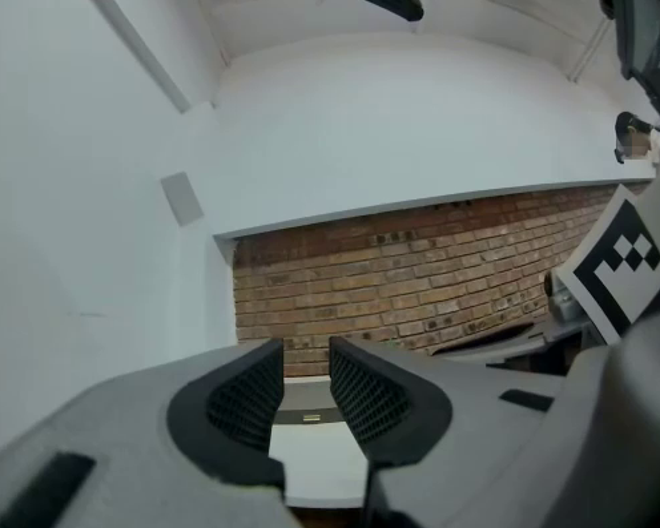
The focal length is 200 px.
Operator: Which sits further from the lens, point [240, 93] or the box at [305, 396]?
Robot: point [240, 93]
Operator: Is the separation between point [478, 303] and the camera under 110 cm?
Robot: yes
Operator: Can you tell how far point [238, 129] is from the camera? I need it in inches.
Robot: 35.5 in
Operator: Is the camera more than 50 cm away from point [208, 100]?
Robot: yes
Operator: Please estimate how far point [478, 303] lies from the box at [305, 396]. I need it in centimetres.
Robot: 83.0 cm
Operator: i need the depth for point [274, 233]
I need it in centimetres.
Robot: 95.6 cm
